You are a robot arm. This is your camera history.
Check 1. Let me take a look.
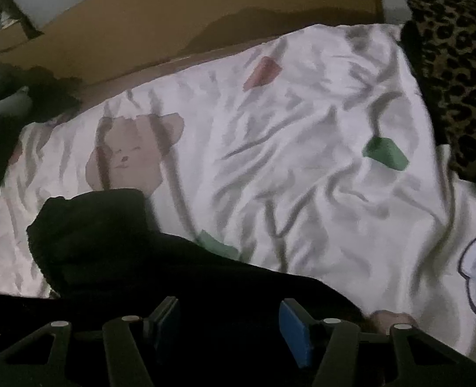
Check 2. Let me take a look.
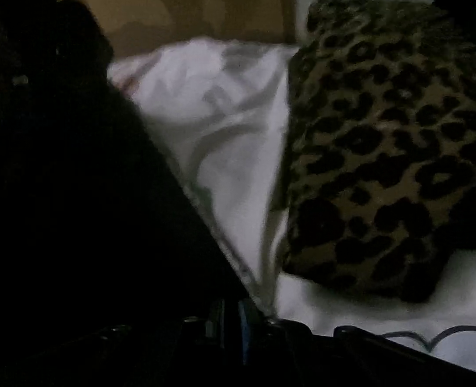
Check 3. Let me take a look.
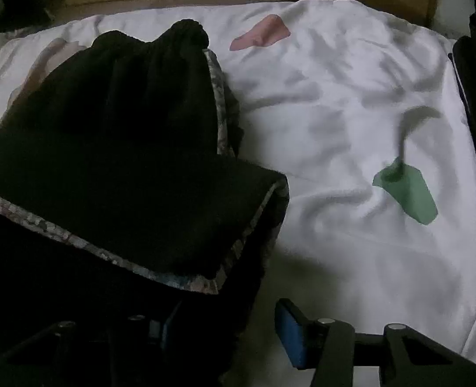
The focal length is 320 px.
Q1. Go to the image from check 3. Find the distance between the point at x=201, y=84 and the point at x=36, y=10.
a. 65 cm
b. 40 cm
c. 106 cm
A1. a.

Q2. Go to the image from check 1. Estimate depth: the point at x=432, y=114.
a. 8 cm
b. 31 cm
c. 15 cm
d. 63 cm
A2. b.

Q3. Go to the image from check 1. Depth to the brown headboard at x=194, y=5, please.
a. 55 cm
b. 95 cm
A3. a.

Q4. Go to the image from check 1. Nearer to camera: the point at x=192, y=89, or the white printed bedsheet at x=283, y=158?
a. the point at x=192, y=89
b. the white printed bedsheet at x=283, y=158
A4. b.

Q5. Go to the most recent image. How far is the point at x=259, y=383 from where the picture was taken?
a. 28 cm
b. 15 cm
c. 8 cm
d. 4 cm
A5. b.

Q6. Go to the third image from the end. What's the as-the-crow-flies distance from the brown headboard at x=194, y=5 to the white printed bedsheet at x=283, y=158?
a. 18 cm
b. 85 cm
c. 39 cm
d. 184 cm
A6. c.

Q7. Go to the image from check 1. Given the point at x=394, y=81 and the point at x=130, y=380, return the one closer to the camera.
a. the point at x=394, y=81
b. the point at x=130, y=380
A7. b.

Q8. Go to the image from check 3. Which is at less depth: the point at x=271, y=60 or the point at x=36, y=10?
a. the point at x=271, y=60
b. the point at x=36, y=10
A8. a.

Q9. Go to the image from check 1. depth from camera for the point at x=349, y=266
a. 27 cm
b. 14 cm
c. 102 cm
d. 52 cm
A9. a.

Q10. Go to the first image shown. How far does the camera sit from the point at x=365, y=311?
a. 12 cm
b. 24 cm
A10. b.

